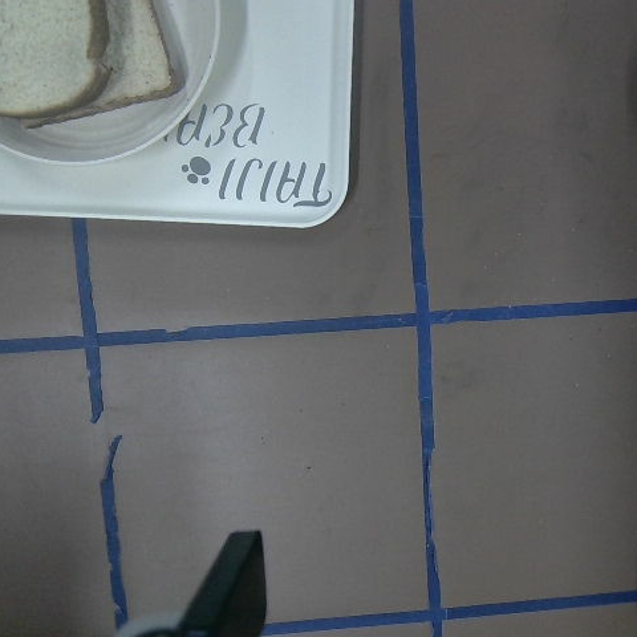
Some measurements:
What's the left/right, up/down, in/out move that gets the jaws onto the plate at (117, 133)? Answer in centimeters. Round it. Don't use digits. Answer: left: twenty-one centimetres, then up: sixteen centimetres, then forward: twenty-nine centimetres
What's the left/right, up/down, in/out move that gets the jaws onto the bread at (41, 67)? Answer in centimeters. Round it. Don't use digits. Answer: left: twenty-five centimetres, then up: twenty centimetres, then forward: twenty-seven centimetres
